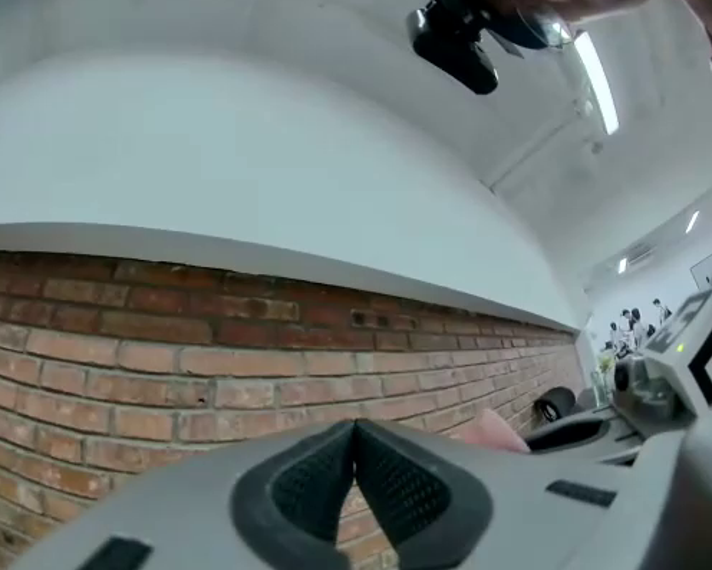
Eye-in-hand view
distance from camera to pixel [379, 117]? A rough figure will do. 1173 millimetres
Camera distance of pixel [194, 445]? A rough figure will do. 243 millimetres
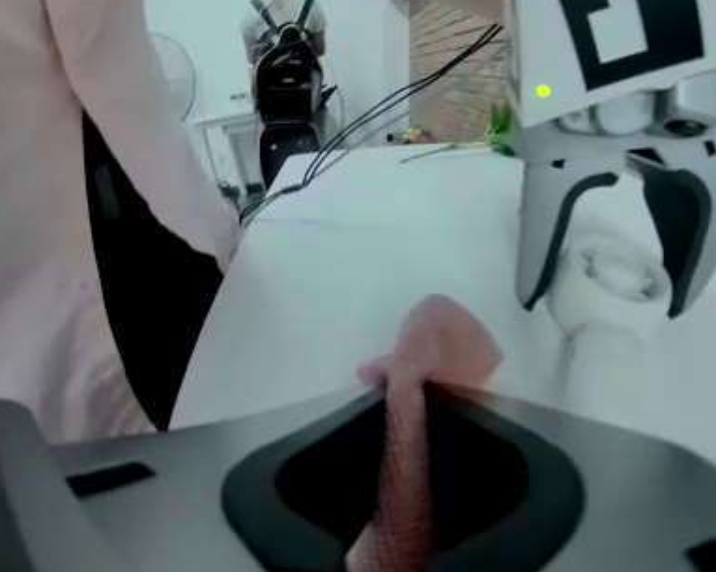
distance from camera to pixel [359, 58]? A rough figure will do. 1621 millimetres
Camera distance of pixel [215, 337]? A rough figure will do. 182 millimetres
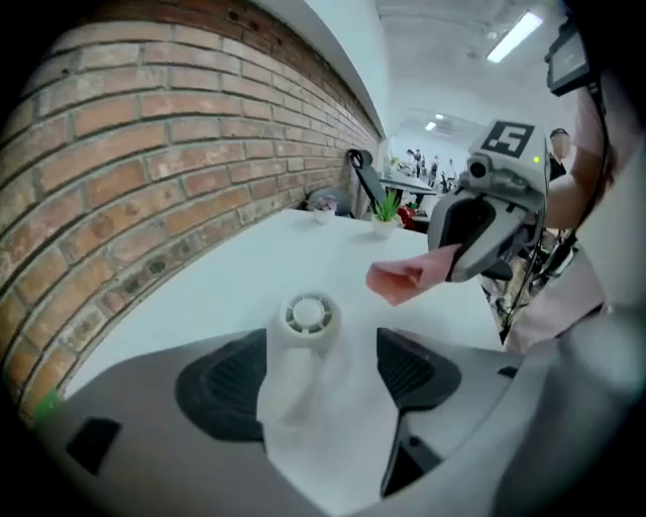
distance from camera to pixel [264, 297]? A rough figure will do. 216 millimetres
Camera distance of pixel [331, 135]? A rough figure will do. 733 millimetres
